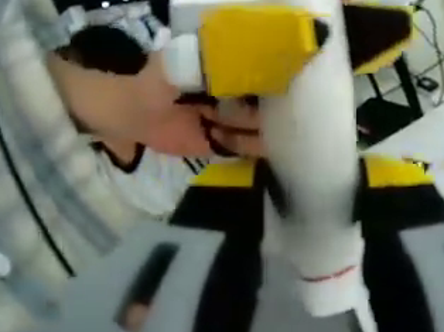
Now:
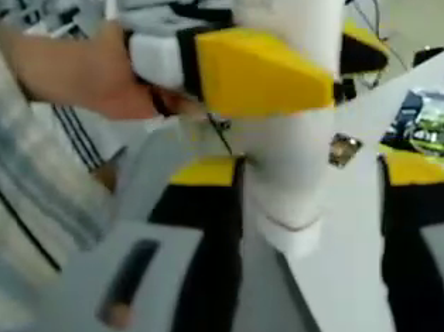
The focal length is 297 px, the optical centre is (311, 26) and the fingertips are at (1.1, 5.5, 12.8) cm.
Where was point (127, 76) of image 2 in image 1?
[172, 99]
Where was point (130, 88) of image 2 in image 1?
[178, 115]
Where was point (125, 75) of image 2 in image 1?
[170, 99]
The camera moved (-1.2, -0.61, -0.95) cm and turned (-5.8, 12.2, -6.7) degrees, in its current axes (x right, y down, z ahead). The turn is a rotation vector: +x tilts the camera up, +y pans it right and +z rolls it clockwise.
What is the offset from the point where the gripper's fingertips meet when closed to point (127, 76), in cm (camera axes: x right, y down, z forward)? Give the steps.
Same point in image 1: (172, 99)
Lens distortion: too large to triangulate
Estimated depth ≈ 17.0 cm
Right of the camera ≈ -12.3 cm
Down from the camera ≈ 3.4 cm
From the fingertips = (right, down, depth) - fingertips = (-12.3, 3.4, 17.0) - (1.1, 5.5, 12.8) = (-13.4, -2.1, 4.2) cm
If I closed now, would that point be between the fingertips? no
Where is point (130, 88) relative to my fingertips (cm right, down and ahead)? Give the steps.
Same point in image 1: (178, 115)
Lens distortion: too large to triangulate
Estimated depth ≈ 17.6 cm
Right of the camera ≈ -12.6 cm
Down from the camera ≈ 4.3 cm
From the fingertips = (right, down, depth) - fingertips = (-12.6, 4.3, 17.6) - (1.1, 5.5, 12.8) = (-13.7, -1.2, 4.8) cm
If I closed now, would that point be between the fingertips? no
